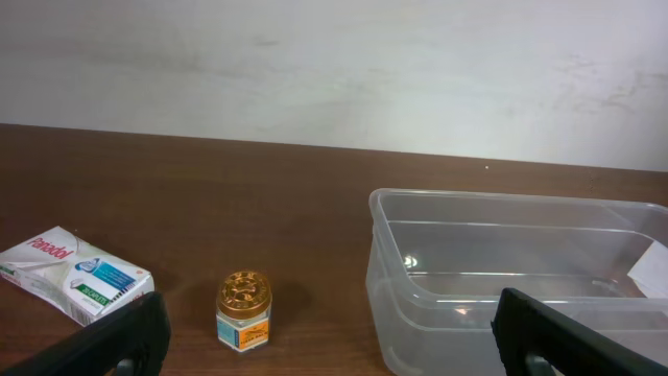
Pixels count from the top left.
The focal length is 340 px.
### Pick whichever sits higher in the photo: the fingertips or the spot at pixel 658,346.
the fingertips

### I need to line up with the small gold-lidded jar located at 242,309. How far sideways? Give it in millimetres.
65 millimetres left

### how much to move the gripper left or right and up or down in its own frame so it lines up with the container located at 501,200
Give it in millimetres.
162 millimetres right, 82 millimetres down

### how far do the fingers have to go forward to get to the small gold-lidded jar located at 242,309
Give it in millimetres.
105 millimetres

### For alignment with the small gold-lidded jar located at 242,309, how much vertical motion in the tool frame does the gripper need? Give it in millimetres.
109 millimetres down

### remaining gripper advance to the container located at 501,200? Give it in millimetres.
220 millimetres

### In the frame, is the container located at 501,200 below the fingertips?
no

